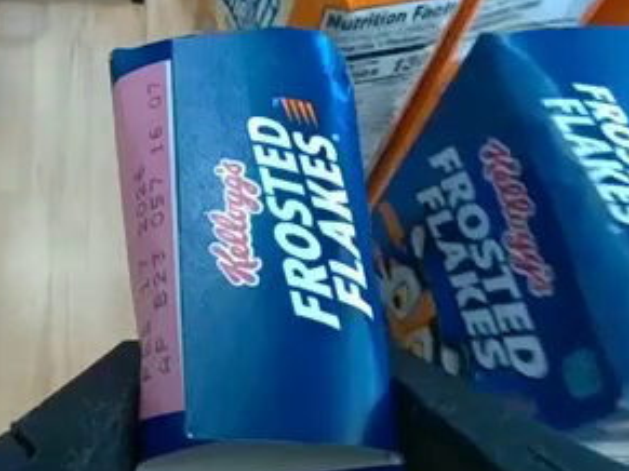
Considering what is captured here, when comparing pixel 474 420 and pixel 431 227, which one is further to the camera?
pixel 431 227

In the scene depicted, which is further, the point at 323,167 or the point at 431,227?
the point at 431,227

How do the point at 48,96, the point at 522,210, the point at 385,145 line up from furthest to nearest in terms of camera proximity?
the point at 48,96 > the point at 385,145 > the point at 522,210

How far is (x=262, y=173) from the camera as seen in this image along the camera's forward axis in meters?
0.096

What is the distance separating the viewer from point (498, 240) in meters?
0.137

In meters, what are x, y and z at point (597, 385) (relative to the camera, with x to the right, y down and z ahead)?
(0.041, 0.023, 0.113)

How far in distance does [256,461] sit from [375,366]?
1.9 centimetres

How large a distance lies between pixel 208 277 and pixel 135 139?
0.086ft

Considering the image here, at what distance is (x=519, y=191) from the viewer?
0.428 ft

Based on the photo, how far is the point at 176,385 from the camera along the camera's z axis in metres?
0.082

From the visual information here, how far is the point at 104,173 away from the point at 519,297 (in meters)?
0.330

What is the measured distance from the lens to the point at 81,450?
67mm

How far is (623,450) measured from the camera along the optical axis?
13.5 centimetres

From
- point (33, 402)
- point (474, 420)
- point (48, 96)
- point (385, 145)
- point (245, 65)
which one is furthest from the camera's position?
point (48, 96)

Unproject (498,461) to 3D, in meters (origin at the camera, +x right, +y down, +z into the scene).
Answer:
(0.017, 0.022, 0.070)

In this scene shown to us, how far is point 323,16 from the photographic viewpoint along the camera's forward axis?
15.7 cm

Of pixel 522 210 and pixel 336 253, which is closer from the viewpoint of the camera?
pixel 336 253

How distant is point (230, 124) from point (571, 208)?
5.8 cm

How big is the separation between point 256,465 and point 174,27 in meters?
0.236

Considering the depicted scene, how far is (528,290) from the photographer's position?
0.424ft

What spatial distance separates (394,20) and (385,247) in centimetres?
5.4

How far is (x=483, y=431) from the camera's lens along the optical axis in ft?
0.251

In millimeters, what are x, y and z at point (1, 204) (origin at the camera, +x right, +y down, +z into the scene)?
(-182, -19, 386)
